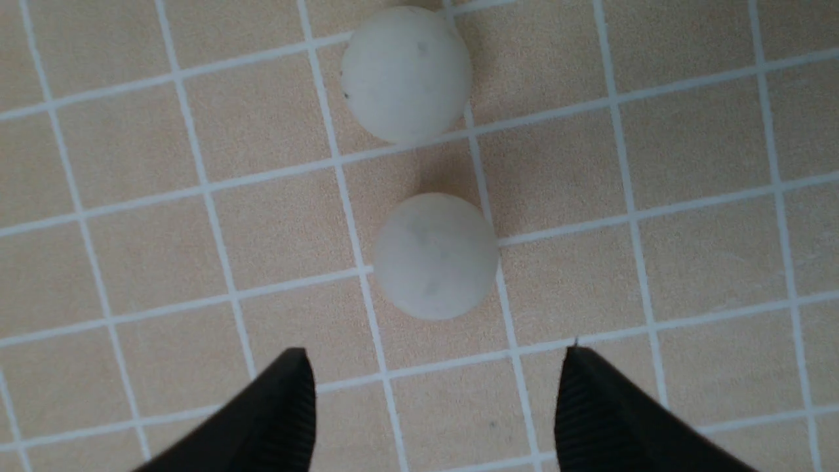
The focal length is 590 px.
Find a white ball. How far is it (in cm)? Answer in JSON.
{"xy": [406, 67], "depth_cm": 16.3}
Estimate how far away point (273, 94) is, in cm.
20.3
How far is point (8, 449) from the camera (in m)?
0.226
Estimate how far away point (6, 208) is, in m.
0.215
